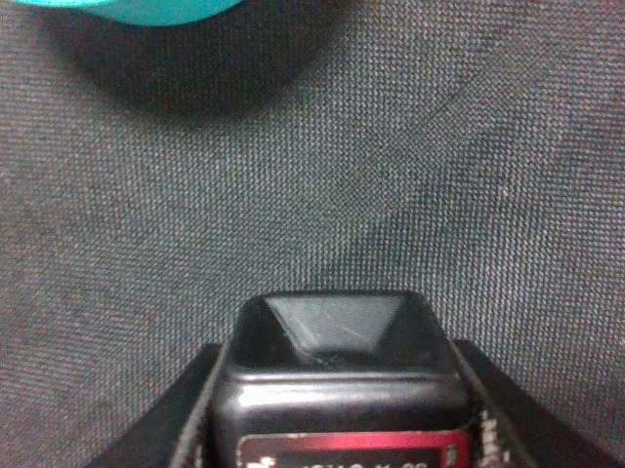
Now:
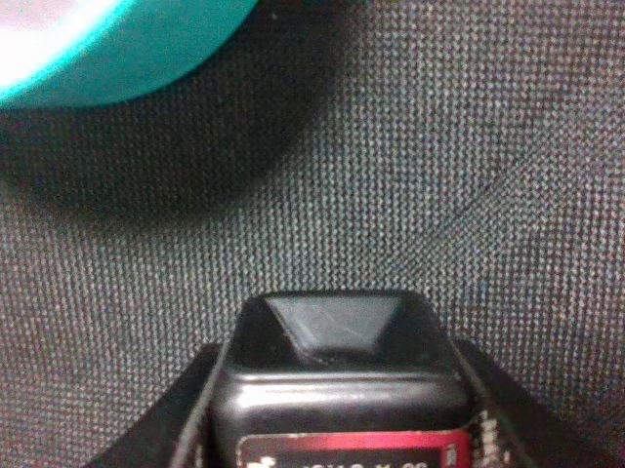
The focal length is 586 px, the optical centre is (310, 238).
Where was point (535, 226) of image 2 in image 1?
[486, 125]
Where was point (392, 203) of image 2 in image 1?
[384, 107]
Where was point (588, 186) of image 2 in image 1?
[525, 94]
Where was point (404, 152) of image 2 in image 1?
[394, 68]
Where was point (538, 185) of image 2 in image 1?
[489, 95]
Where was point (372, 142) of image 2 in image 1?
[371, 60]
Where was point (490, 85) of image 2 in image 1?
[457, 20]
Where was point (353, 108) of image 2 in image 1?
[358, 34]
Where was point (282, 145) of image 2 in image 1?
[305, 61]
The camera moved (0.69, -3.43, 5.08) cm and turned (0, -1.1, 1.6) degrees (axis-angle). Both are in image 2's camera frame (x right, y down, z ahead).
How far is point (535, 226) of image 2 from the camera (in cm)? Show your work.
In image 1: (486, 125)
Lens distortion: small
Without the rotation = (486, 125) rotated by (0, 1.1, -1.6) degrees = (495, 119)
Shift in y = 119 - 226 = -107 px
Pixels from centre = 119 - 238 = -119 px
Depth = (focal length * move down - pixels from centre * move ahead) / shift = (586 * (-3.43) - (-119) * 5.08) / (-107) = (-2009.98 - (-604.52)) / (-107) = -1405.46 / (-107) = 13.1 cm
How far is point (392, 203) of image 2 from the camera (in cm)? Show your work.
In image 1: (384, 107)
Lens distortion: small
Without the rotation = (384, 107) rotated by (0, 1.1, -1.6) degrees = (392, 104)
Shift in y = 104 - 203 = -99 px
Pixels from centre = 104 - 238 = -134 px
Depth = (focal length * move down - pixels from centre * move ahead) / shift = (586 * (-3.43) - (-134) * 5.08) / (-99) = (-2009.98 - (-680.72)) / (-99) = -1329.26 / (-99) = 13.4 cm
